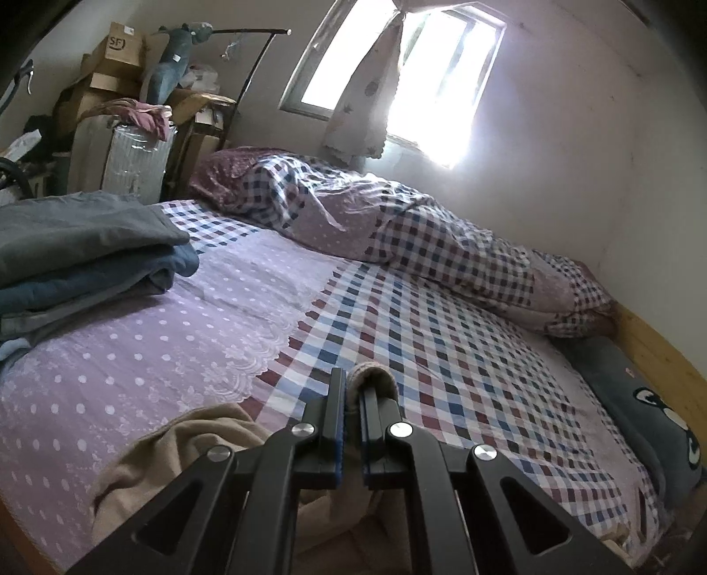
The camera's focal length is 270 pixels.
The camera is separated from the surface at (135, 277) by 25.0 cm.
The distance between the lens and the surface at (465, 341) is 57.7 cm.
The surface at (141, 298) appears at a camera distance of 28.2 cm.
